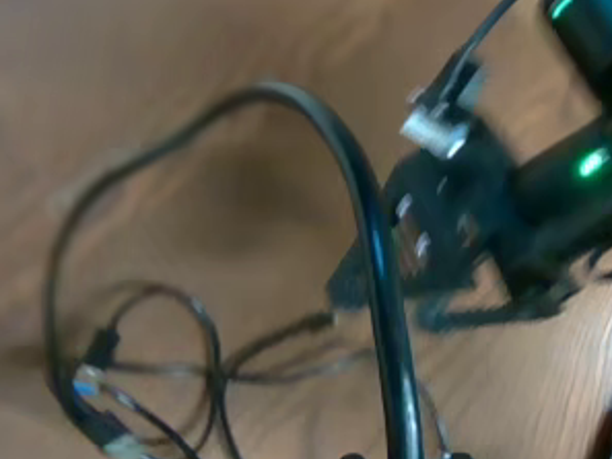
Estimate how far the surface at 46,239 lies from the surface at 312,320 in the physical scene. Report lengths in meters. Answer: 0.185
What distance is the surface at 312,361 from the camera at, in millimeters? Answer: 481
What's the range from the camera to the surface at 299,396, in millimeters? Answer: 465
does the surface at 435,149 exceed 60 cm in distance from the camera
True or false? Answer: False
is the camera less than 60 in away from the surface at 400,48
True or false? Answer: True
